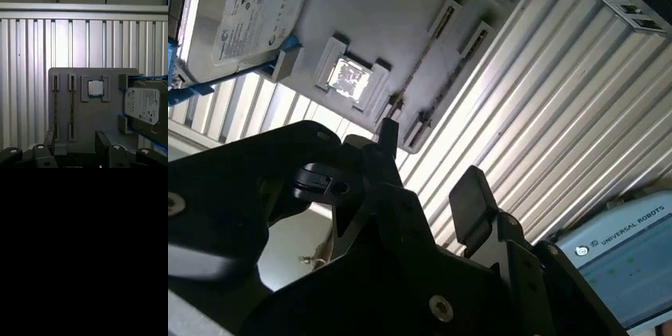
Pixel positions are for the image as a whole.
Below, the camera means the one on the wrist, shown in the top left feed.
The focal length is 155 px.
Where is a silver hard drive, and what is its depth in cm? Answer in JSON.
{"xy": [148, 109], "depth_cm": 26.2}
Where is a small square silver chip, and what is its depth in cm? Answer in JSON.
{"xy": [95, 87], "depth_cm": 33.8}
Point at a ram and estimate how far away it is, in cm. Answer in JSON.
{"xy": [71, 109], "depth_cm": 34.6}
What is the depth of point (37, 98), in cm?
35.3
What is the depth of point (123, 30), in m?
0.357
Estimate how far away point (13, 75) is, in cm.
34.8
